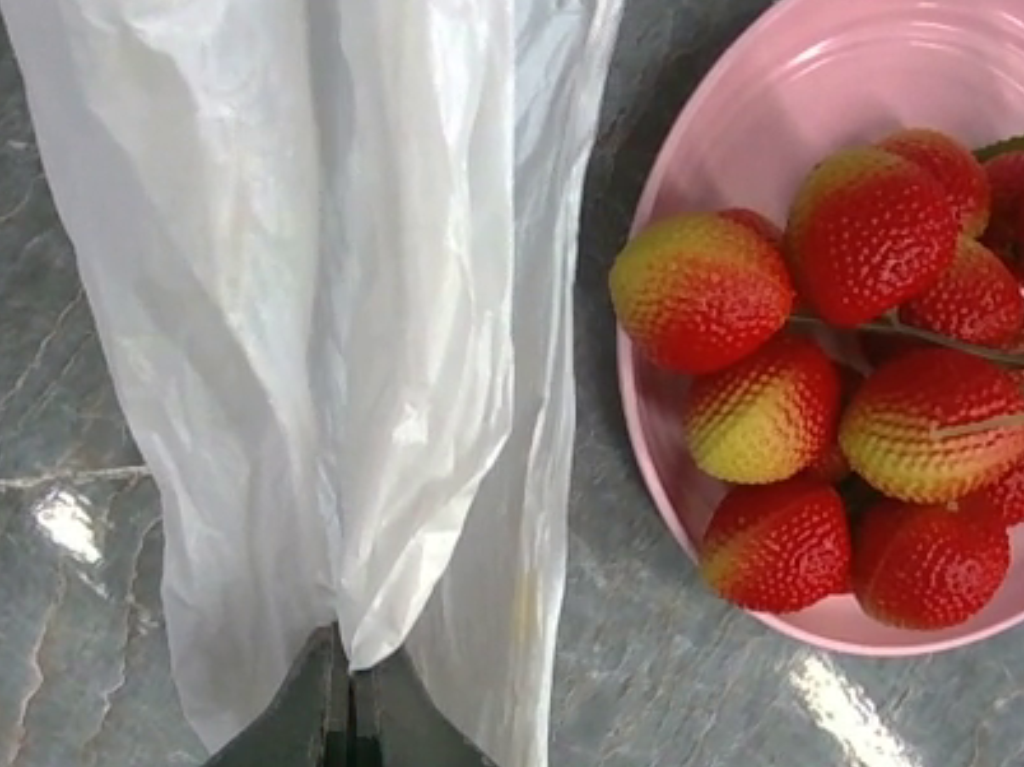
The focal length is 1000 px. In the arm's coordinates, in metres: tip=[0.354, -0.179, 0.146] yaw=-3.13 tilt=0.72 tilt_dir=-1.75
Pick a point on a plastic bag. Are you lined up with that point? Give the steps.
Plastic bag: at (314, 115)
Where the gripper would land if lowered vertically: (281, 506)
Gap right in the image ≈ -0.004 m
Gap up in the image ≈ 0.078 m
Image right, in the arm's axes = (cos(yaw), sin(yaw)) = (cos(-3.13), sin(-3.13)) = (-1.000, -0.012)
Image up, in the arm's axes = (-sin(yaw), cos(yaw)) = (0.012, -1.000)
Move = gap right × image right + gap up × image up = -0.004 × (-1.000, -0.012) + 0.078 × (0.012, -1.000) = (0.005, -0.078) m
New position = tip + move = (0.354, -0.179) + (0.005, -0.078) = (0.359, -0.257) m
Distance to move = √(0.005² + (-0.078)²) = 0.078 m
Lined up (within 0.02 m)? 0.078 ≥ 0.02, so no
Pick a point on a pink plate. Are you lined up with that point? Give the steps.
Pink plate: at (976, 34)
Where the gripper would land if lowered vertically: (281, 506)
Gap right in the image ≈ 0.198 m
Gap up in the image ≈ 0.132 m
Image right, in the arm's axes = (cos(yaw), sin(yaw)) = (cos(-3.13), sin(-3.13)) = (-1.000, -0.012)
Image up, in the arm's axes = (-sin(yaw), cos(yaw)) = (0.012, -1.000)
Move = gap right × image right + gap up × image up = 0.198 × (-1.000, -0.012) + 0.132 × (0.012, -1.000) = (-0.196, -0.134) m
New position = tip + move = (0.354, -0.179) + (-0.196, -0.134) = (0.158, -0.313) m
Distance to move = √((-0.196)² + (-0.134)²) = 0.237 m
Lined up (within 0.02 m)? 0.237 ≥ 0.02, so no
